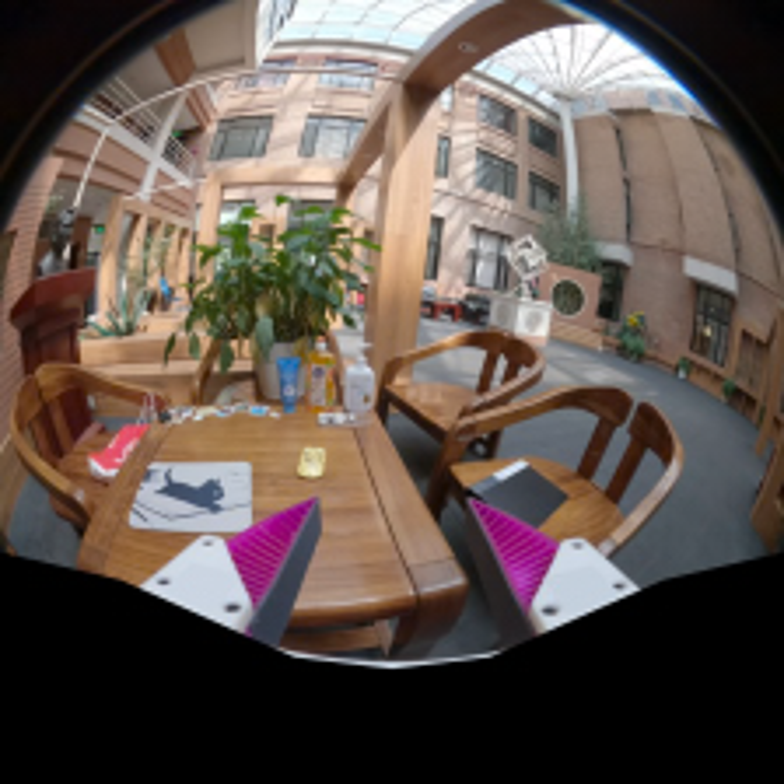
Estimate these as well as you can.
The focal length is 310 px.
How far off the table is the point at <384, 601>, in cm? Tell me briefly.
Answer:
Its height is 0.0 cm.
